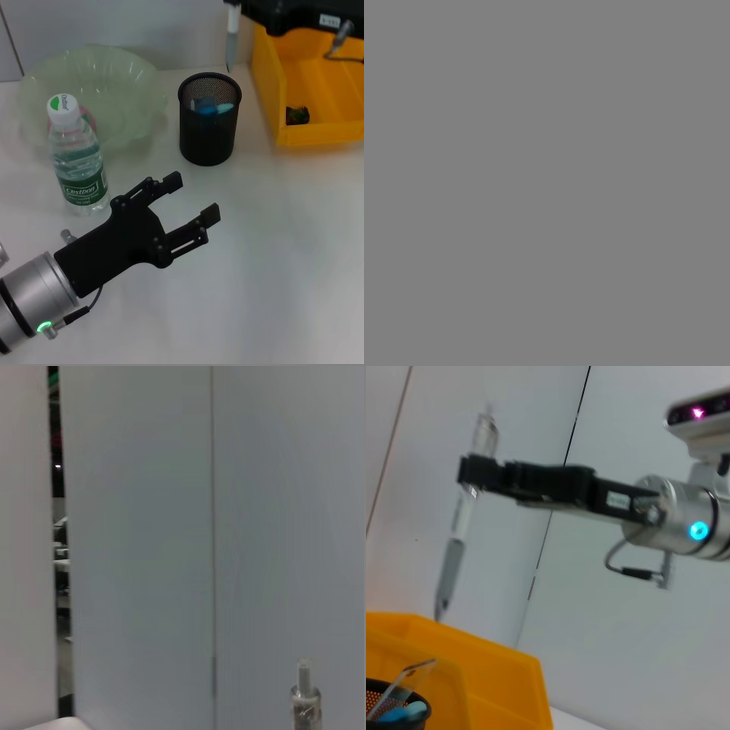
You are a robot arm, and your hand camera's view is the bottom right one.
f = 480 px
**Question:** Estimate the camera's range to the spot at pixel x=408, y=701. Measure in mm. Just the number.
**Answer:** 334

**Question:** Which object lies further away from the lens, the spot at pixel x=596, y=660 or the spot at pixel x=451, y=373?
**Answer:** spot at pixel x=596, y=660

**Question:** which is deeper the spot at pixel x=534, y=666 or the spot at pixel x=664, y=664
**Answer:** spot at pixel x=664, y=664

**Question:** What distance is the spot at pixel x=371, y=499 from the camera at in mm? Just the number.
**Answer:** 497

